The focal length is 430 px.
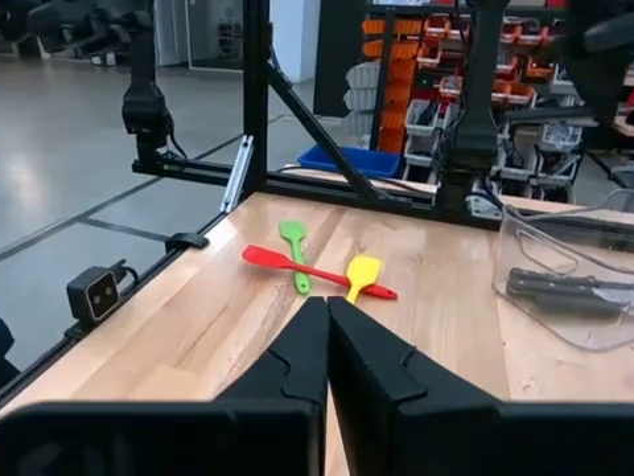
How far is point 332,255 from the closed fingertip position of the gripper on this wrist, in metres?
0.512

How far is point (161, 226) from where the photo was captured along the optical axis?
7.876ft

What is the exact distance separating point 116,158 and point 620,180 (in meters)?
3.969

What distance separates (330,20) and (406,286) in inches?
164.40

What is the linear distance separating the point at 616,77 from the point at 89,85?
5.997 metres

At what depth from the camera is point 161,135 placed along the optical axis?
833mm

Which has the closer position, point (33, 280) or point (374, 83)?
point (33, 280)

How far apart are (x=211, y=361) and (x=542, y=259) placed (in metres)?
0.406

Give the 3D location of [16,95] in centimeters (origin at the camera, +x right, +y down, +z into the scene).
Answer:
(-373.8, -177.0, 495.9)

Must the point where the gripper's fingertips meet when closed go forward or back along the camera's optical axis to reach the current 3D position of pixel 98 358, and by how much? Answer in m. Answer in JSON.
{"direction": "forward", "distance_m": 0.293}

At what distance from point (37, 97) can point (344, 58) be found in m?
3.786

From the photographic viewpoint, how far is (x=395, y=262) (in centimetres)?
61.9

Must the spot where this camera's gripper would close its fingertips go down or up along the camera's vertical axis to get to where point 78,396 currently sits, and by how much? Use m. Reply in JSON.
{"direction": "down", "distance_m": 0.123}

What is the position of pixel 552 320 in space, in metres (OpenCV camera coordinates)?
(0.275, 0.097, 0.518)

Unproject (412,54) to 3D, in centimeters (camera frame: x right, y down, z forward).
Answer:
(51.9, -100.2, 237.4)

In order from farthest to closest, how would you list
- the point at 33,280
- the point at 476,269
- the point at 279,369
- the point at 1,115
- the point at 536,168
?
the point at 1,115 > the point at 536,168 > the point at 33,280 > the point at 476,269 > the point at 279,369

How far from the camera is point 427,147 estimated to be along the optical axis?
2.345 metres

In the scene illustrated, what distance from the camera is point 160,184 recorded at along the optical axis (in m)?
2.965

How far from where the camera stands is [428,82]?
7.681ft

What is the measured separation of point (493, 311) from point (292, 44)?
16.813 ft

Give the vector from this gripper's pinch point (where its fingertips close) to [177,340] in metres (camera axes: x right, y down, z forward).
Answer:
(-0.149, 0.089, 0.328)

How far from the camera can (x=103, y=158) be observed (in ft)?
11.002

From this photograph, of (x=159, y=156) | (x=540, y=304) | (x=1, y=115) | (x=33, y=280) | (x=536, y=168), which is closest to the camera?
(x=540, y=304)

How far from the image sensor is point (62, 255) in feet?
6.654

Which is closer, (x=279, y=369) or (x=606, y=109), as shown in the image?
(x=279, y=369)

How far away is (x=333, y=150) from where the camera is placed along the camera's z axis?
2.464 feet

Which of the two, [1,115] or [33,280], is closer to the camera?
[33,280]
